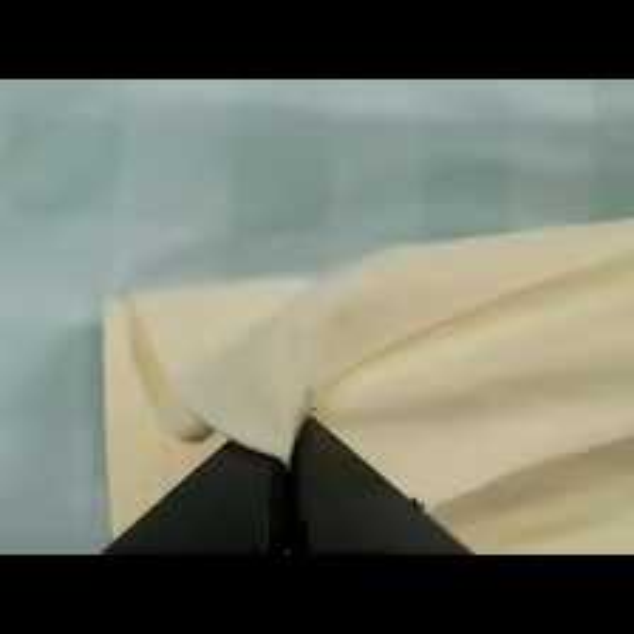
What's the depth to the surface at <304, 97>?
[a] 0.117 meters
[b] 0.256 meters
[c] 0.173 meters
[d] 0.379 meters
[b]
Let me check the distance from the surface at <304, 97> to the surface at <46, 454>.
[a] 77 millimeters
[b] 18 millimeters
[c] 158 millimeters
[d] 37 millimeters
[c]
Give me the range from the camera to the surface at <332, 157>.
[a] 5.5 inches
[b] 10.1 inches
[b]
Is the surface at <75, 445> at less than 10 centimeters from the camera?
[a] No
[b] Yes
[a]
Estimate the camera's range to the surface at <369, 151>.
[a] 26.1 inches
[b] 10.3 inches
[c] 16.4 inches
[b]
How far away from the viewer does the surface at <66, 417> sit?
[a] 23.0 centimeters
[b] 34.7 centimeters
[a]
